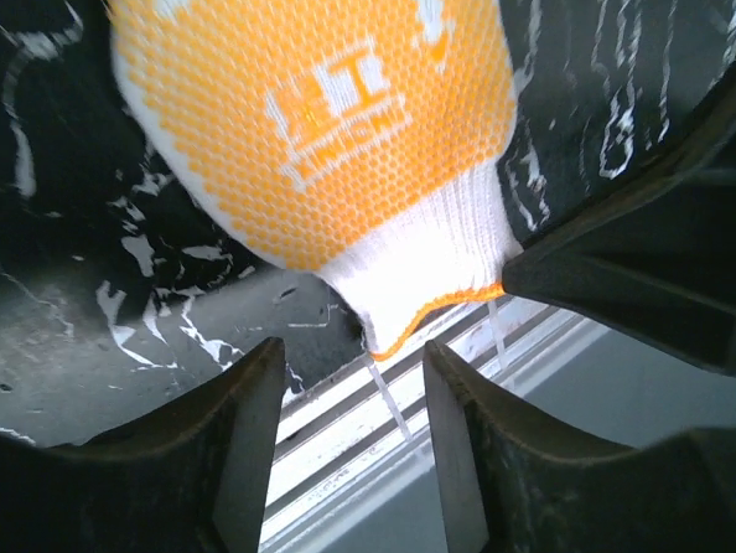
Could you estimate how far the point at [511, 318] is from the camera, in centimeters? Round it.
~26 cm.
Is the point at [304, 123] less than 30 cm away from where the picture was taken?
Yes.
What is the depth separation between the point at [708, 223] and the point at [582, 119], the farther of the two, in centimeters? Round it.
~9 cm.
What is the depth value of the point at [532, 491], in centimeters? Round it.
~6 cm.
